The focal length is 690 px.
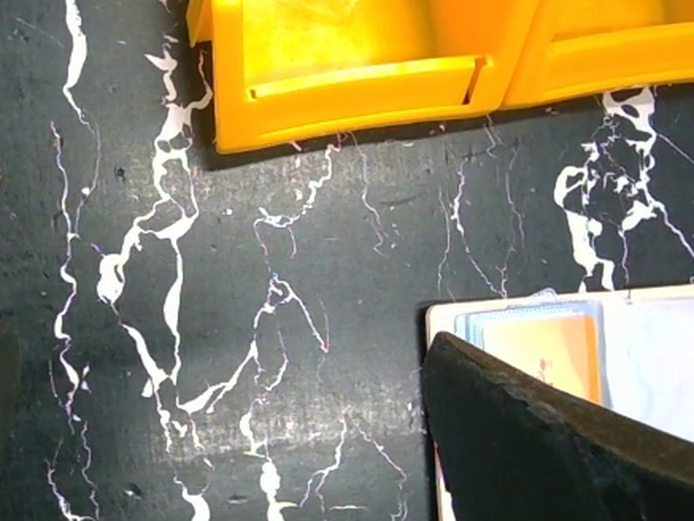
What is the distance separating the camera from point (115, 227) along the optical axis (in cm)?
27.8

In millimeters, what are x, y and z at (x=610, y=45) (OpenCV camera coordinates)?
(104, -86, 297)

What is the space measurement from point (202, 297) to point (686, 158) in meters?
0.246

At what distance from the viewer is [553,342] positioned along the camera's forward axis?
327 mm

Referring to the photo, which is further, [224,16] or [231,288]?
[231,288]

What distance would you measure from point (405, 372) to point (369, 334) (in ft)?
0.080

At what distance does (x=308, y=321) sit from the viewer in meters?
0.304

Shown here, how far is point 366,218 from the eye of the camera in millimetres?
313

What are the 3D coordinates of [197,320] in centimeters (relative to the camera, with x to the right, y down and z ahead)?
(-6.4, 2.6, 28.9)

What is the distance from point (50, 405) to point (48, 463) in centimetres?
2.4

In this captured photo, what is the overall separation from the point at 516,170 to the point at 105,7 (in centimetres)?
20.0

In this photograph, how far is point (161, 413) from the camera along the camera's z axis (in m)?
0.283

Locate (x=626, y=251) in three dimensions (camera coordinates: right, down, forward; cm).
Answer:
(13.1, -0.4, 35.4)

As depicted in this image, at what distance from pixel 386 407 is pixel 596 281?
118 millimetres

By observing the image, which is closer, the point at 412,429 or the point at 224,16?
the point at 224,16

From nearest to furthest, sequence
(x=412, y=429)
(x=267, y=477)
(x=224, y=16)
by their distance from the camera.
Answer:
1. (x=224, y=16)
2. (x=267, y=477)
3. (x=412, y=429)

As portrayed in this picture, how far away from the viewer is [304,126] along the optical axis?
27.1 cm

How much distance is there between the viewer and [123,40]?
281mm

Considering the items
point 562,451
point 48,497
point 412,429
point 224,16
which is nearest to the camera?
point 562,451

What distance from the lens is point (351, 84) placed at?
26.3cm

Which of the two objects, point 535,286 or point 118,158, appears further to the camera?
point 535,286

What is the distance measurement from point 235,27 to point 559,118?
17.9 centimetres

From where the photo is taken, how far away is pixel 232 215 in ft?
0.966
